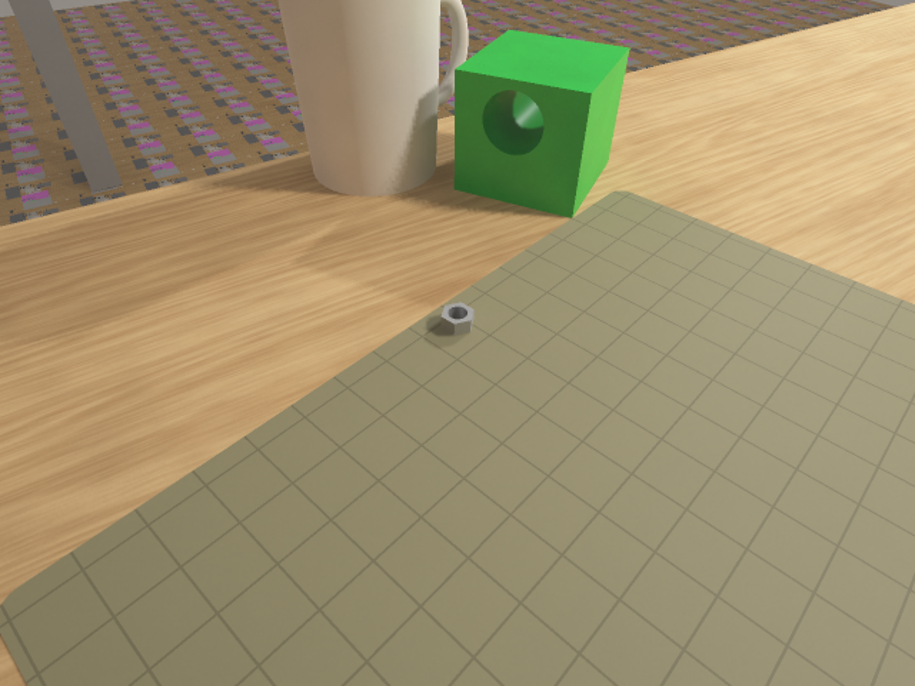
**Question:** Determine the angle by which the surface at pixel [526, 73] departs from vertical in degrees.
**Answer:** 89

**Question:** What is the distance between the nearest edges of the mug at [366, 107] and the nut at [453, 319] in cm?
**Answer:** 11.2

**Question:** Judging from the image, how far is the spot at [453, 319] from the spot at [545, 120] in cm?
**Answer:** 12.0

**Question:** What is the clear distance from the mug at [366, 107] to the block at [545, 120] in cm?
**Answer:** 1.6

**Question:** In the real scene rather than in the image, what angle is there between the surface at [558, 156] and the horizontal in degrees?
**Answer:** 90

